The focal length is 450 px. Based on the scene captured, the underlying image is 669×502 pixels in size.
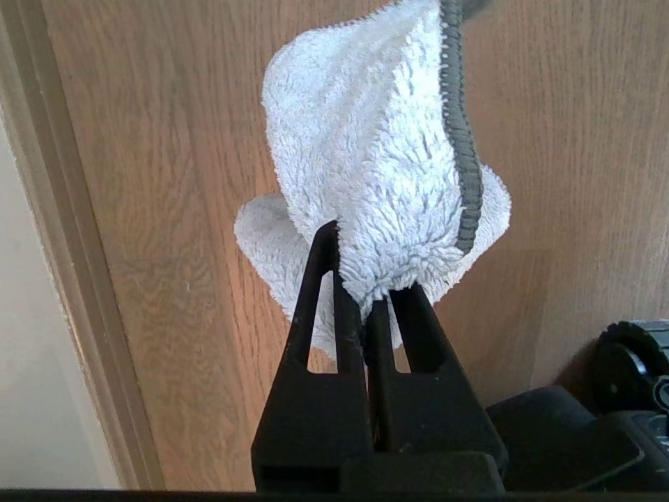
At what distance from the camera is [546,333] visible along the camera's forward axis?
1.791 ft

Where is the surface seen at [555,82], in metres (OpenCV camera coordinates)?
(0.207, -0.158, 0.435)

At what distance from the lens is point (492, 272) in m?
0.51

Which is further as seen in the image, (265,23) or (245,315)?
(245,315)

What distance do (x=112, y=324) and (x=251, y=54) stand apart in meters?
0.33

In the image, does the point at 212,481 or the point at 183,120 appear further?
the point at 212,481

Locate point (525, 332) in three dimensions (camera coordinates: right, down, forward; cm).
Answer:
(22.7, 9.7, 54.4)

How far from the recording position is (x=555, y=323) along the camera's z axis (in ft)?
1.77

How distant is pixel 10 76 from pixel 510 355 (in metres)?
0.59

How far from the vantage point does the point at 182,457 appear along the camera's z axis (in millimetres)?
611

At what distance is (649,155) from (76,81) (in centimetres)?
56.3

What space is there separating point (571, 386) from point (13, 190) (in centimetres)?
65.0

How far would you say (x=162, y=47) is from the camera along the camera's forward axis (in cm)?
40.7

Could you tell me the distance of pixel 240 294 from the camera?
511mm

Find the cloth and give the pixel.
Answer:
[377,175]

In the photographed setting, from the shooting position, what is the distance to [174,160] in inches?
17.64

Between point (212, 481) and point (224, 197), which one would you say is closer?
point (224, 197)

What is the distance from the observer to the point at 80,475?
0.48m
